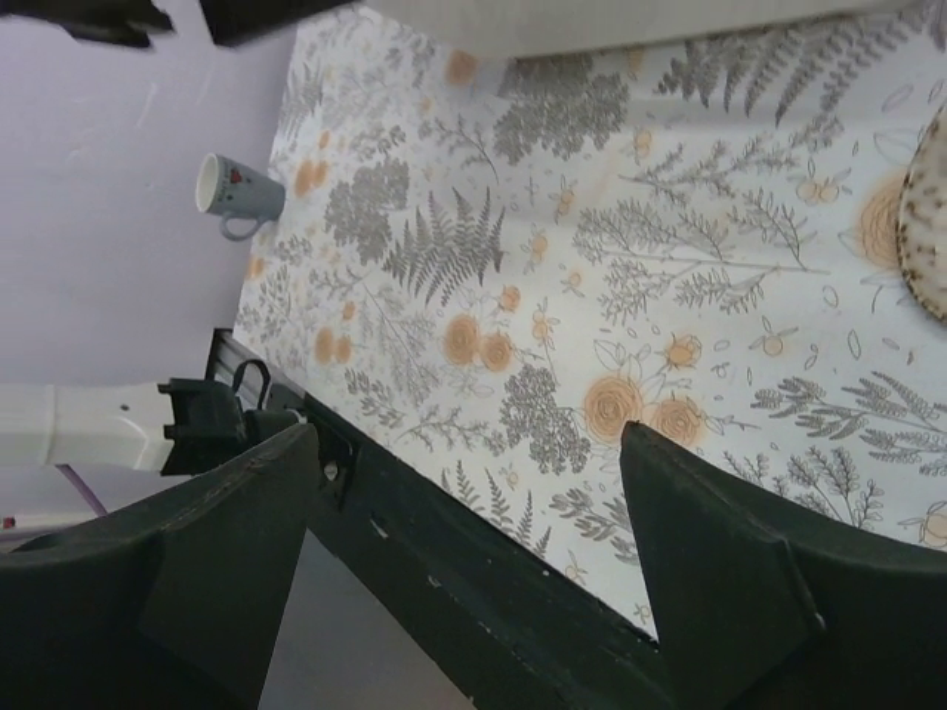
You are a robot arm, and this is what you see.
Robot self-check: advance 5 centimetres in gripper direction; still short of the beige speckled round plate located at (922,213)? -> Yep
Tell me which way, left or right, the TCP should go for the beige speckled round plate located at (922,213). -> Pretty sure it's right.
